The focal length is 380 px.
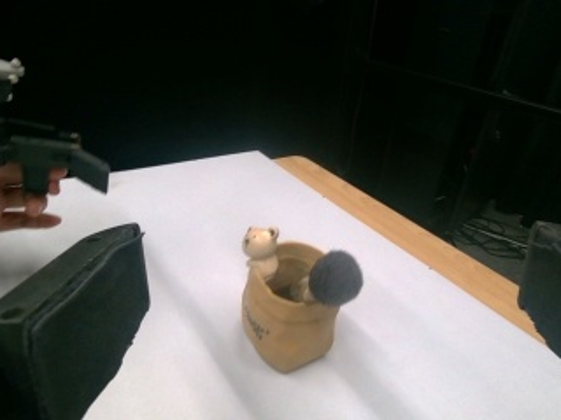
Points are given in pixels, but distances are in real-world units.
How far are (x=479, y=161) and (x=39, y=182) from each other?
5.062 feet

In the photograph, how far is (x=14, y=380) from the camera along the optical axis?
56 mm

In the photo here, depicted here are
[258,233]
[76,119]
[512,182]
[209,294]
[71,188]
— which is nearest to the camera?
[258,233]

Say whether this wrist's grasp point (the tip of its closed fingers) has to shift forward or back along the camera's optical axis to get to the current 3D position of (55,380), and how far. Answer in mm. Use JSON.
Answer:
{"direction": "back", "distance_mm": 53}

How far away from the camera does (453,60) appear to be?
1.365 meters

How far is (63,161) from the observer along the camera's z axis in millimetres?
323

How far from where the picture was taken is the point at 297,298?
350 millimetres

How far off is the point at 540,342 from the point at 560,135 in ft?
5.655

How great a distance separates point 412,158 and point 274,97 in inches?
27.83

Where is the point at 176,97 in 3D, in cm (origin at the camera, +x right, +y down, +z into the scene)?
(-27.9, -30.5, 103.8)

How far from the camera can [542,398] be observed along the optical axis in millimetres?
304

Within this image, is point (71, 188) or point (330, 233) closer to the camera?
point (330, 233)

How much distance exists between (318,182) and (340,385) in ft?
1.362

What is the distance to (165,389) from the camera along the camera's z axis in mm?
287

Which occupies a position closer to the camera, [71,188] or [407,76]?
[71,188]

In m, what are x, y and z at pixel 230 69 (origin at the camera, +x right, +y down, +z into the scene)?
(-0.143, -0.410, 1.111)

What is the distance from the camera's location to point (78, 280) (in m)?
0.066

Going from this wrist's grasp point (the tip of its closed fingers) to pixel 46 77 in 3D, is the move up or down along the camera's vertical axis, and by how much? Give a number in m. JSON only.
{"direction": "up", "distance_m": 0.288}

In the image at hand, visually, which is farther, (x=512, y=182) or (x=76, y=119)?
(x=512, y=182)

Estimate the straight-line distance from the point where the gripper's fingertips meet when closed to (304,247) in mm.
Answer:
218

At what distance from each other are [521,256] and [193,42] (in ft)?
5.349

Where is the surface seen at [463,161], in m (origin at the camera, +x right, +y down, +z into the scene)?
(0.759, -0.200, 1.540)

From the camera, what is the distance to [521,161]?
6.030 ft

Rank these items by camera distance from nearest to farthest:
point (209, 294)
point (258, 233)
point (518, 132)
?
1. point (258, 233)
2. point (209, 294)
3. point (518, 132)

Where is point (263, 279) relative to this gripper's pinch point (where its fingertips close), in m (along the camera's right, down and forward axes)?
(-0.026, 0.047, 0.181)

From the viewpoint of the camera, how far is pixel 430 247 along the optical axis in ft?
1.690
